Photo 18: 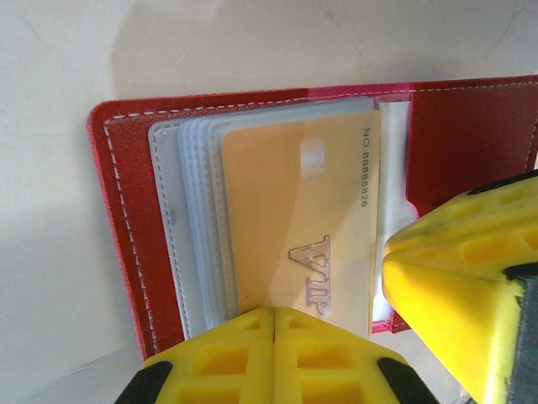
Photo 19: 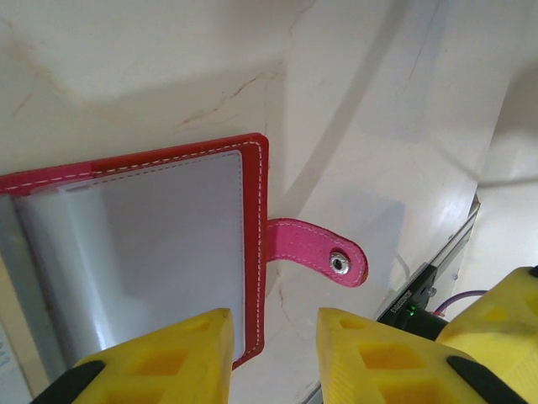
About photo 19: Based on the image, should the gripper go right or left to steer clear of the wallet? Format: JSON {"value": "right"}
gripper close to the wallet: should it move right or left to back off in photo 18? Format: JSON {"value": "left"}
